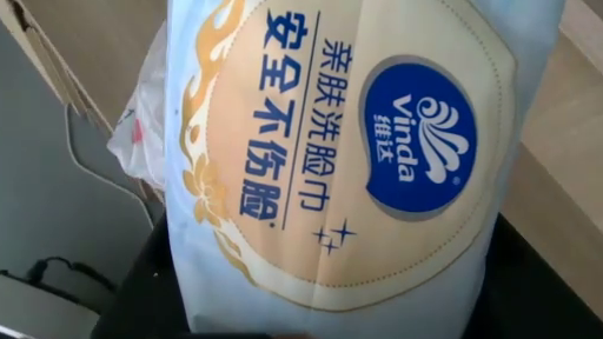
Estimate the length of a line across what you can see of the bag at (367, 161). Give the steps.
Real span ≈ 6.3 cm
Edges: (165, 161), (511, 161)
Span in the image = 511 - 165 = 346 px
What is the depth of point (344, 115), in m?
0.06
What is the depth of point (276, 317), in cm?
6.8
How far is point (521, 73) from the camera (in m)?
0.07
